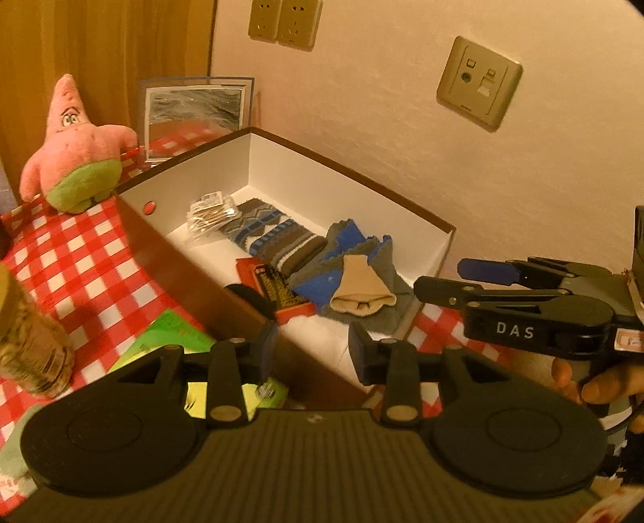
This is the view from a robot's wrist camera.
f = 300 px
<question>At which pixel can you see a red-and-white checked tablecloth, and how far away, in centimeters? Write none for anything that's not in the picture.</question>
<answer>(x=81, y=258), 33.9cm</answer>
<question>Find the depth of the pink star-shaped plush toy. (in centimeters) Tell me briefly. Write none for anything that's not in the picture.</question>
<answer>It's about 33.5cm away.</answer>
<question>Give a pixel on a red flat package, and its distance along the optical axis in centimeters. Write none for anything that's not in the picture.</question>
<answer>(x=278, y=290), 36.6cm</answer>
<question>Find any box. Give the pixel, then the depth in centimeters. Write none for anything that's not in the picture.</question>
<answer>(x=282, y=149), 42.2cm</answer>
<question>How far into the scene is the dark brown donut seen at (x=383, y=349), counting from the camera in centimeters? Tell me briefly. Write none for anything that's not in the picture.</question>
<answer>none</answer>
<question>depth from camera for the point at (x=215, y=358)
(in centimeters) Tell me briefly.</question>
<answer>The camera is 8.7cm from the point at (x=215, y=358).</answer>
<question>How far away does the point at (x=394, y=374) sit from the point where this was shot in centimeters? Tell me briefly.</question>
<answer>That's 7.8cm.</answer>
